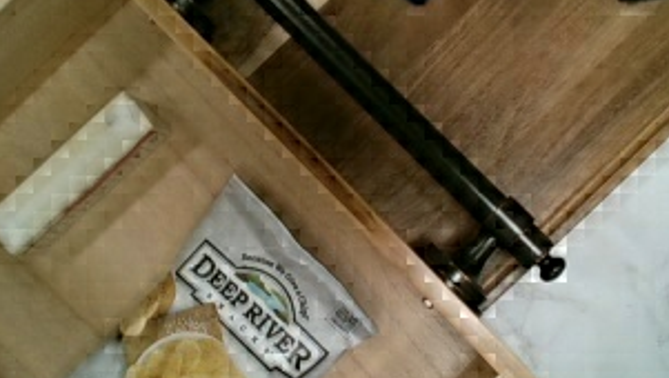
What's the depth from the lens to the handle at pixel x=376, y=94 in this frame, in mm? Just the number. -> 385
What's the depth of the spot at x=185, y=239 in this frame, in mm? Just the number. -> 453
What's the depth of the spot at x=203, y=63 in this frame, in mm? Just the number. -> 372
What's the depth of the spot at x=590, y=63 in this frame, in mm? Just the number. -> 436
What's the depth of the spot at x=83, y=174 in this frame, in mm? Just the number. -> 431
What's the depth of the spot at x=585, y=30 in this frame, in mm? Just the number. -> 438
